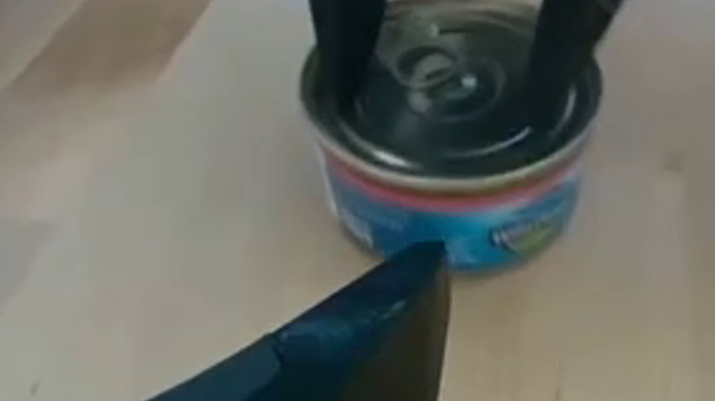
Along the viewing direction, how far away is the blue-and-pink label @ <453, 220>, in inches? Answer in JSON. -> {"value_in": 8}
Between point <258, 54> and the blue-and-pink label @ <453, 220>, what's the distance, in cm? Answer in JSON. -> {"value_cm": 13}
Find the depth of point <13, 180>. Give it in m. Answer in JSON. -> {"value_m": 0.28}
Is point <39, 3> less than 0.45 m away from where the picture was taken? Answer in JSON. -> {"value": true}
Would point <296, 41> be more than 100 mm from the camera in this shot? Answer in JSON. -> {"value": true}
